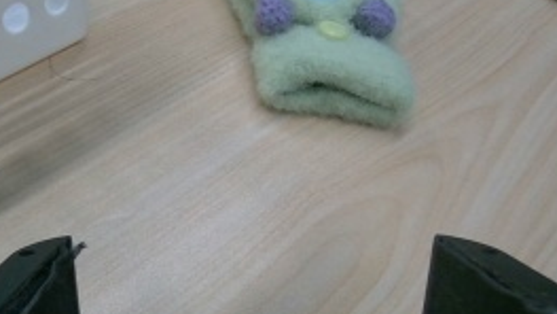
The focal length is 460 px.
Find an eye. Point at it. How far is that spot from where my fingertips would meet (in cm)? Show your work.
Where the fingertips would meet: pixel (255, 257), depth ≈ 11.4 cm
Eye: pixel (373, 20), depth ≈ 17.5 cm
Forward = object depth − fingertip depth = 17.5 − 11.4 = 6.1 cm
Right of the fingertips ≈ 5.1 cm
Down from the fingertips ≈ -8.7 cm
Straight-line distance = √(forward² + right² + down²) = √(6.1² + 5.1² + (-8.7)²) = 11.8 cm
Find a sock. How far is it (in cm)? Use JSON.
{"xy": [320, 18], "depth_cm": 17.3}
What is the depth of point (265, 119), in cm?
16.6
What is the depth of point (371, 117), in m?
0.168
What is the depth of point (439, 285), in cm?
8.8
